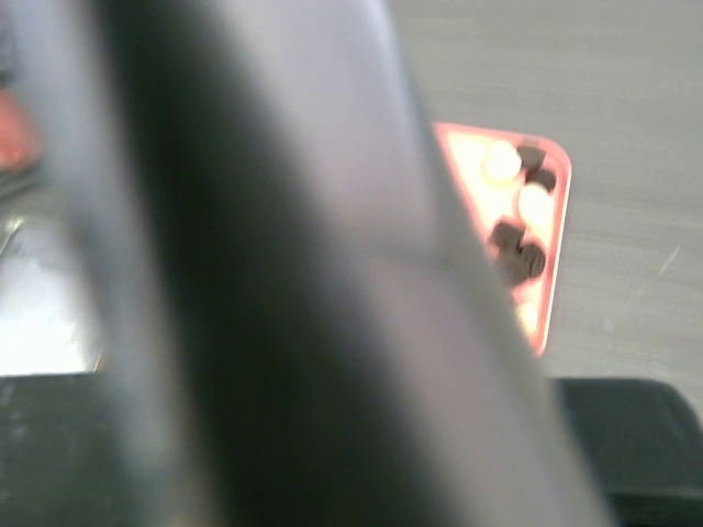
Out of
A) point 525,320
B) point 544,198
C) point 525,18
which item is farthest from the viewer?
point 525,18

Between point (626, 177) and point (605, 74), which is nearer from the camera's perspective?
point (626, 177)

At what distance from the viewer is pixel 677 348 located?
0.34m

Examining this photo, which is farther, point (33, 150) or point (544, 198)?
point (33, 150)

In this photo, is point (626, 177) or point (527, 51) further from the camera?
point (527, 51)

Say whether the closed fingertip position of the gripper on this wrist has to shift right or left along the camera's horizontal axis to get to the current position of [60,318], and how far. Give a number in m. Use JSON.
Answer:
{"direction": "left", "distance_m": 0.294}

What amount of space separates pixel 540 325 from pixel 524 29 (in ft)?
1.08

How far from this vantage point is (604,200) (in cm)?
39.3

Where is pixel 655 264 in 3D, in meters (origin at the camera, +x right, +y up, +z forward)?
(0.261, -0.001, 0.368)

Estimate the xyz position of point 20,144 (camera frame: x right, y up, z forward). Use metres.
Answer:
(-0.356, 0.127, 0.456)

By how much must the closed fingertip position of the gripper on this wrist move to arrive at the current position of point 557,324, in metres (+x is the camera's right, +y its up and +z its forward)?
(0.176, -0.034, 0.214)

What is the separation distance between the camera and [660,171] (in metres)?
0.39

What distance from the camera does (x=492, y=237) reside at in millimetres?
385

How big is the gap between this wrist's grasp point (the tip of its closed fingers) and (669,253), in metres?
0.35

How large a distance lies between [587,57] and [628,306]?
0.27 meters

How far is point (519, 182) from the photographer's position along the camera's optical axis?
40.3 centimetres

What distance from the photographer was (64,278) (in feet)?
1.47

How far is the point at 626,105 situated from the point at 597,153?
6.3 cm

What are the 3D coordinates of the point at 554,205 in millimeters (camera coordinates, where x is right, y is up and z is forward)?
(182, 52, 388)

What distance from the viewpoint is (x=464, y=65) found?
463mm

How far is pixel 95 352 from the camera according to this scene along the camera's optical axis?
0.42 m

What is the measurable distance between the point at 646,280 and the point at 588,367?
0.09 m

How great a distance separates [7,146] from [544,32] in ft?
1.92

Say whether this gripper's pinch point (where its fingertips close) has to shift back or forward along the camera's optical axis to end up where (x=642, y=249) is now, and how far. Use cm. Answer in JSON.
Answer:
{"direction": "forward", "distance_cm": 22.4}

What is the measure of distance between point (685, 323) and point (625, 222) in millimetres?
97

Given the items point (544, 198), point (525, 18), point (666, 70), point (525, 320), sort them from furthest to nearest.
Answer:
point (525, 18)
point (666, 70)
point (544, 198)
point (525, 320)

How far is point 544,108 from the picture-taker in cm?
43.2
